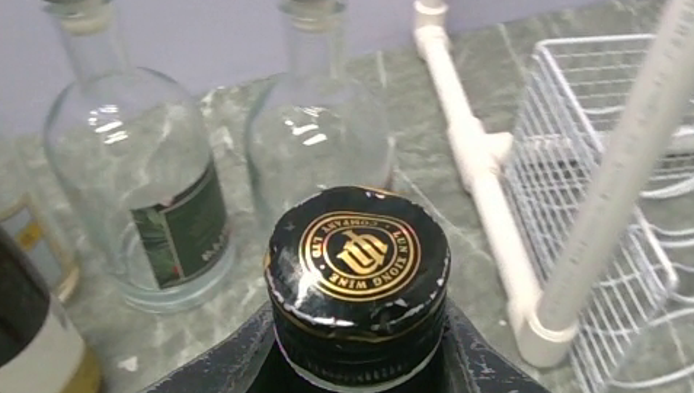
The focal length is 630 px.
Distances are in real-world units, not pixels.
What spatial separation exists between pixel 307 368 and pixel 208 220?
13.02 inches

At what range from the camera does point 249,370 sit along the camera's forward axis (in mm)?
95

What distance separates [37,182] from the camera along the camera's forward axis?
0.548 meters

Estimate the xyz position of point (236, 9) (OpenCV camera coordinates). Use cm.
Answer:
(-9.9, -17.0, 59.2)

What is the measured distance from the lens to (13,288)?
1.023 ft

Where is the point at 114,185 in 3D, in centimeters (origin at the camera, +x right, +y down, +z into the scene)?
(-13.0, -0.6, 36.4)

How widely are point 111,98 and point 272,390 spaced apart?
29.9cm

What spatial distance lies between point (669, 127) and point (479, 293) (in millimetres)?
230

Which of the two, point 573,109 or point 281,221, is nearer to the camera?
point 281,221

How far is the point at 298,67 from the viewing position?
34.6cm

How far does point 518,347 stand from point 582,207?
0.143 m

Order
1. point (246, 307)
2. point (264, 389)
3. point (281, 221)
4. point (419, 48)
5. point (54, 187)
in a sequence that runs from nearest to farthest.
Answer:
point (264, 389) < point (281, 221) < point (246, 307) < point (54, 187) < point (419, 48)

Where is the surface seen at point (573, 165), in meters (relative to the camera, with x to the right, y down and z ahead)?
(0.198, -0.027, 0.536)

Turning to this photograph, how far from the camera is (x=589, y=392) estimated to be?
0.395 metres

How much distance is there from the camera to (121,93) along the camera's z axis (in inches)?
13.83

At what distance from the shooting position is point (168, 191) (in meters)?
0.379

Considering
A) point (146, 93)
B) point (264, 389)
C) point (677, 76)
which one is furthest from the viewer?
point (146, 93)

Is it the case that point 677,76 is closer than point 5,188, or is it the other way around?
point 677,76

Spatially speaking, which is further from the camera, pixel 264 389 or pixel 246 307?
pixel 246 307

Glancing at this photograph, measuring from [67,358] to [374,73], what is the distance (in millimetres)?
409

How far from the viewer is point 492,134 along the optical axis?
0.535 meters

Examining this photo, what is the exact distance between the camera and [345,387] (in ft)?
0.337

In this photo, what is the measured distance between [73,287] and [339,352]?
0.427 metres
